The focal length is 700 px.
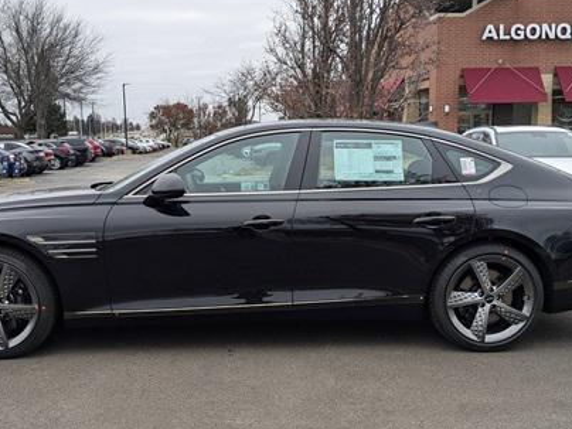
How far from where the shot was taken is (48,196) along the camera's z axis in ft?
16.4

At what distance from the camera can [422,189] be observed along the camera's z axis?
16.1ft

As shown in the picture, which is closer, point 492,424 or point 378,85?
point 492,424

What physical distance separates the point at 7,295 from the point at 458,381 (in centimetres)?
300

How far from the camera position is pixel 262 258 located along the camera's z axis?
185 inches

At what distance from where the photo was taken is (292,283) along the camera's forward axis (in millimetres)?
4747

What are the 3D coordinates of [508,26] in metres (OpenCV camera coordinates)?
(8.62, -7.27, 27.86)

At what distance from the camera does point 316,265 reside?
4.75 meters

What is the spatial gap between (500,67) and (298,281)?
2562 cm

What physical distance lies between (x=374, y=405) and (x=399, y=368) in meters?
0.65

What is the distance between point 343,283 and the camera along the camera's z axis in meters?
4.80

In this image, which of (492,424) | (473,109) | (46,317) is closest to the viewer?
(492,424)

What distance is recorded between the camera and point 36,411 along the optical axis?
3.81 metres

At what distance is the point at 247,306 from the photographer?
471 centimetres

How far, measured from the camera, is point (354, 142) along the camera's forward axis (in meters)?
4.96

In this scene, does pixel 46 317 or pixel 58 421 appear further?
pixel 46 317

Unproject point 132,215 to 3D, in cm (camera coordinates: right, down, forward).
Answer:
(-103, 1, 466)

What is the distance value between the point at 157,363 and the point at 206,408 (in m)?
0.86

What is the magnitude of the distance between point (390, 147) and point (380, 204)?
1.44 ft

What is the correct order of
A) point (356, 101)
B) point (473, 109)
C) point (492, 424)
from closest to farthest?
point (492, 424)
point (356, 101)
point (473, 109)

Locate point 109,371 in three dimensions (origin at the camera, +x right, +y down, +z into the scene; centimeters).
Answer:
(-114, 101, 443)

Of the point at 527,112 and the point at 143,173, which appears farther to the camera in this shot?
the point at 527,112

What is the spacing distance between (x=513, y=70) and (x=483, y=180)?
2487 centimetres
